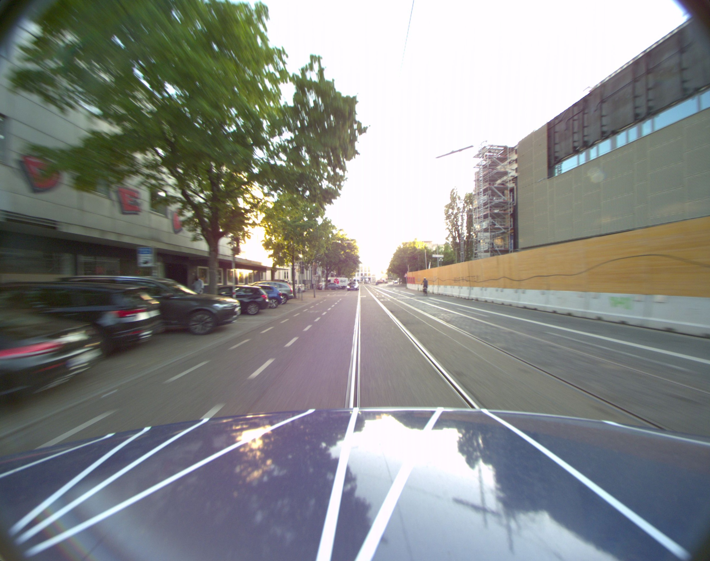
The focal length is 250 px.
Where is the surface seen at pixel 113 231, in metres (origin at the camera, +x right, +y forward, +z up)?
(-10.56, 10.84, 2.24)

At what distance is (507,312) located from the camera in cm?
1224

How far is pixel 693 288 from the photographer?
646 centimetres

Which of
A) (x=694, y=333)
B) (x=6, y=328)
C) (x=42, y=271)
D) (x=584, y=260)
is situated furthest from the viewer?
(x=42, y=271)

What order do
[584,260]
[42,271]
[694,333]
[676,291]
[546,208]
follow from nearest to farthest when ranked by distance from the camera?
1. [694,333]
2. [676,291]
3. [584,260]
4. [42,271]
5. [546,208]

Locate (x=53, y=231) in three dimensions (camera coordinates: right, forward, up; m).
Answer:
(-9.07, 7.48, 1.56)

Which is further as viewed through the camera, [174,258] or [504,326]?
[174,258]

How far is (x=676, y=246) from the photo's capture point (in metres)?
6.75

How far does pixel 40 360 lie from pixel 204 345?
3.90 meters

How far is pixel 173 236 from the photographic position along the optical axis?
46.8 feet

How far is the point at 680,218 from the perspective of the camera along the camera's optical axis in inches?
713

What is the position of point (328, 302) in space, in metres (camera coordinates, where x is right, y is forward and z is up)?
(-2.22, 20.07, -1.58)

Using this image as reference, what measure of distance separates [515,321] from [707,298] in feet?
14.8

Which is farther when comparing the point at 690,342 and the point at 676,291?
the point at 676,291

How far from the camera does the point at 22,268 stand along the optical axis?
1174cm

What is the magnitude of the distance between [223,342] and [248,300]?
498 centimetres

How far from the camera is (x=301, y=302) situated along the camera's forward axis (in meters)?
21.1

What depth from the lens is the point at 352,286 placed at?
4296 centimetres

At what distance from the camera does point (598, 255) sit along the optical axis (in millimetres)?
8989

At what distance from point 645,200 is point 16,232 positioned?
117ft

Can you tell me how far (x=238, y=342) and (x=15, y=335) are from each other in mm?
4382

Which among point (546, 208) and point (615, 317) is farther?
point (546, 208)

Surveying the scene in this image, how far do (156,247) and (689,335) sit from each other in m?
18.5
